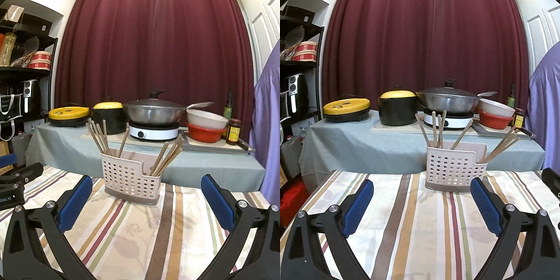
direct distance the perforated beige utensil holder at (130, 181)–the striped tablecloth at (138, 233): 15.2 centimetres
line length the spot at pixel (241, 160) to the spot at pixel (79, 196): 62.7 centimetres
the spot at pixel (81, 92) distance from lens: 111.5 centimetres
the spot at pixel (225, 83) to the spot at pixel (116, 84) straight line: 89.1 centimetres
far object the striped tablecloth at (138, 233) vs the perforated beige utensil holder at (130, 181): The perforated beige utensil holder
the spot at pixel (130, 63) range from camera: 95.0 centimetres
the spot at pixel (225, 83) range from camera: 80.1 centimetres
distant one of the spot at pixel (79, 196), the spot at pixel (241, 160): The spot at pixel (241, 160)
